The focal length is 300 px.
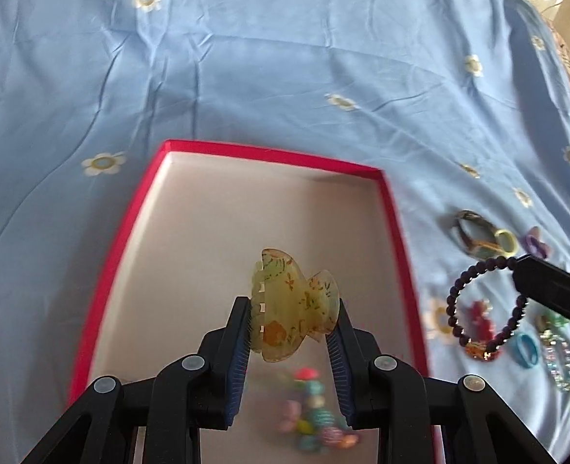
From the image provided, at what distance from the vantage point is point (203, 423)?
6.6 centimetres

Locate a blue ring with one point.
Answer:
(526, 350)

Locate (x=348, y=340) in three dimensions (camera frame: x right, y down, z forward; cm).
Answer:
(2.0, 3.5, 9.0)

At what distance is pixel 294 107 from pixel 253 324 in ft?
1.02

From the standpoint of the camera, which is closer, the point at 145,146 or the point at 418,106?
the point at 145,146

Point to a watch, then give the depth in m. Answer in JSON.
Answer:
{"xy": [472, 230], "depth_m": 0.294}

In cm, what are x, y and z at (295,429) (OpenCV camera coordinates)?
(0.6, 11.7, 15.1)

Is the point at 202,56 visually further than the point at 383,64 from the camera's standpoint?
No

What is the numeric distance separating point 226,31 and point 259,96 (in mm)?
134

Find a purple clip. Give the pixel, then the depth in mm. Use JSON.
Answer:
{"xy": [536, 244], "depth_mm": 289}

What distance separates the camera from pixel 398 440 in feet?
0.17

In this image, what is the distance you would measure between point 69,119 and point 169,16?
0.653 feet

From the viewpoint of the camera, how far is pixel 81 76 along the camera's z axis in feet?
1.01

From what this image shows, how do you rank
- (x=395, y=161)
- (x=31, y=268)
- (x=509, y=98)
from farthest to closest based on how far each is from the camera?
(x=509, y=98) → (x=395, y=161) → (x=31, y=268)

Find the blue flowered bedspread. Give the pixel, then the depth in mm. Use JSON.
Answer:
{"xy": [253, 56], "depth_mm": 381}

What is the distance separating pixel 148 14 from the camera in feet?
1.00

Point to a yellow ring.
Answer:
(506, 240)

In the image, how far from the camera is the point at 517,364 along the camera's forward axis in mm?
196

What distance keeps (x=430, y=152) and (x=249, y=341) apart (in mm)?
351

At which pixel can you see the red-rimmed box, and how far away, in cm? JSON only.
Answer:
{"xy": [109, 270], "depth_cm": 17.2}

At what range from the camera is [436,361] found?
195mm

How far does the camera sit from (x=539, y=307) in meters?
0.24

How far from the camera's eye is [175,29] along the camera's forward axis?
0.34 metres
